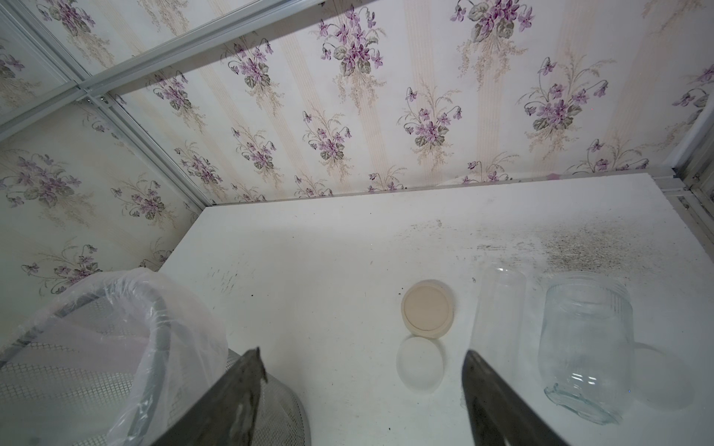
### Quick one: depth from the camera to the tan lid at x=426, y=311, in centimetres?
39.9 centimetres

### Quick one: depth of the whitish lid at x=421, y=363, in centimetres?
36.3 centimetres

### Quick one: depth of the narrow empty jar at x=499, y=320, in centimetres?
36.8 centimetres

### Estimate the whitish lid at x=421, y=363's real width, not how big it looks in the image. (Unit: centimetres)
6.8 centimetres

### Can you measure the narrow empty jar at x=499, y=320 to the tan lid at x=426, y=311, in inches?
4.1 inches

